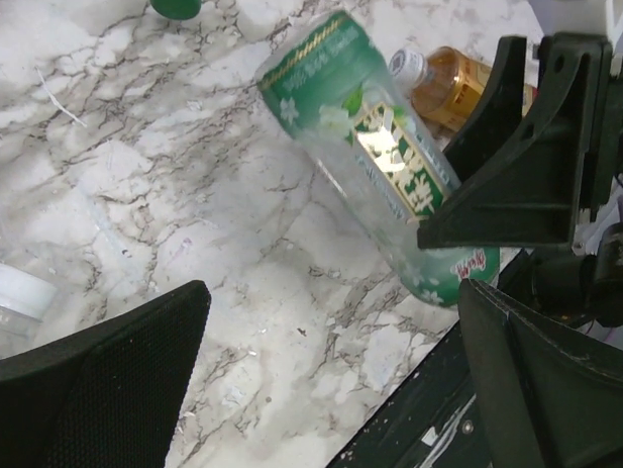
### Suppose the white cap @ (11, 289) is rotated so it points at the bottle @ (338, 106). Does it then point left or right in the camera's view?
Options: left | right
right

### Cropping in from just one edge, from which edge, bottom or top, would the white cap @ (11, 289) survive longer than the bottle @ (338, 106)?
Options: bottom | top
top

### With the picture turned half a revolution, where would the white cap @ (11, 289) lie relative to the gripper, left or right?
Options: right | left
right

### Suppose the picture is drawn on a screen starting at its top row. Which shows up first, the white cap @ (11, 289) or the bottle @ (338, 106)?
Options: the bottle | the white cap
the bottle

